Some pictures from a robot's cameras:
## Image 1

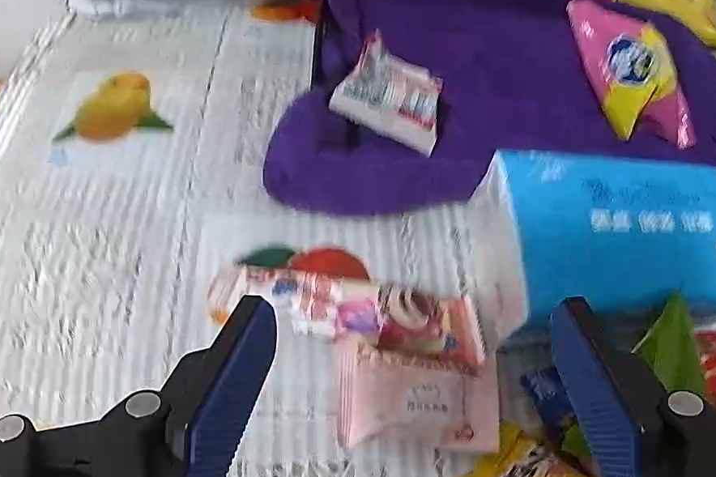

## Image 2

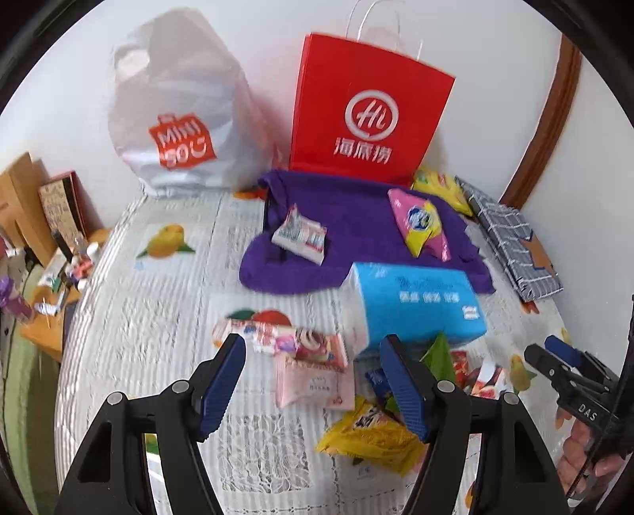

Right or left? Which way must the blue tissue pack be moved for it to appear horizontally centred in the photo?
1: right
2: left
2
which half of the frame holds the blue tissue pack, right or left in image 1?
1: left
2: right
2
